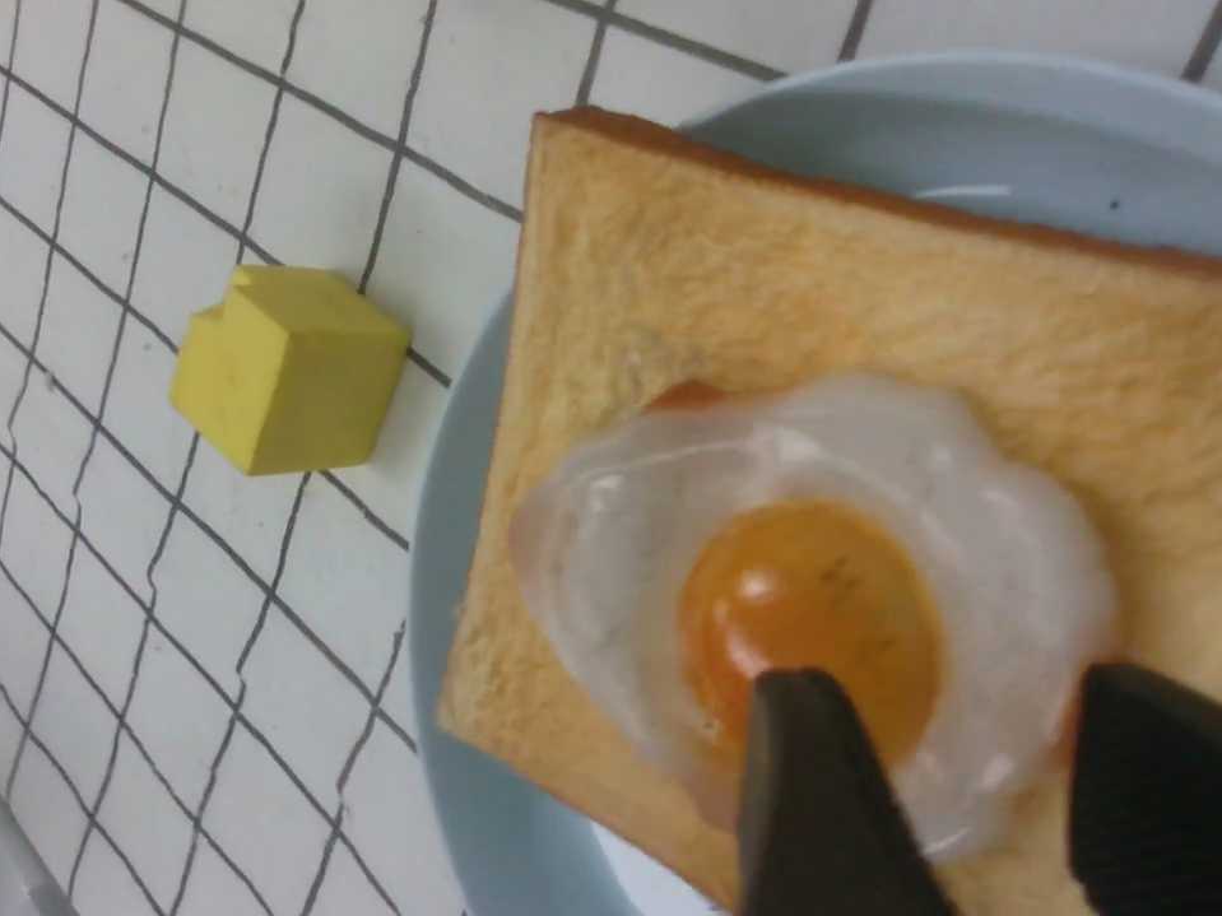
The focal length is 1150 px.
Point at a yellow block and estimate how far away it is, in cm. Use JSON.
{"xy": [294, 350], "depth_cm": 24.8}
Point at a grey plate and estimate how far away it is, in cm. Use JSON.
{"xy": [1087, 147], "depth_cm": 15.4}
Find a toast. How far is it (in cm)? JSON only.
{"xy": [730, 274], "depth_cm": 17.3}
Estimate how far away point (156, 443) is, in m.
0.36
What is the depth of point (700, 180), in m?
0.17
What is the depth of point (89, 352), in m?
0.38
